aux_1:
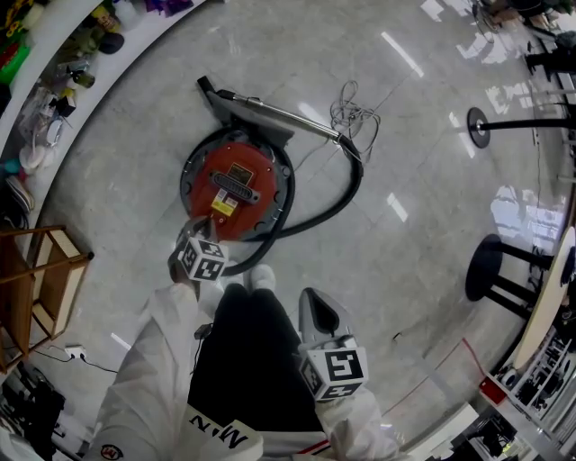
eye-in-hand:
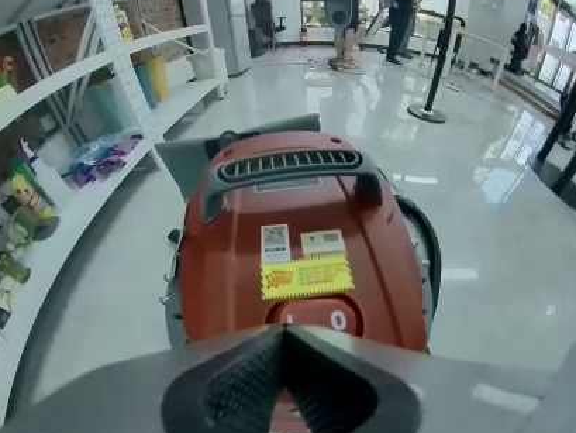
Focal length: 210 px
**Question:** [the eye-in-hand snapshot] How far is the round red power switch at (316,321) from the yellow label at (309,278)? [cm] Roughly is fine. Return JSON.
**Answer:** {"result_cm": 3}

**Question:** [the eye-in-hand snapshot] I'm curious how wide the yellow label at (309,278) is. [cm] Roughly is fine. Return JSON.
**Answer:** {"result_cm": 2}

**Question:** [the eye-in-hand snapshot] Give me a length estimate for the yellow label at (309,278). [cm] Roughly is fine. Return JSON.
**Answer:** {"result_cm": 6}

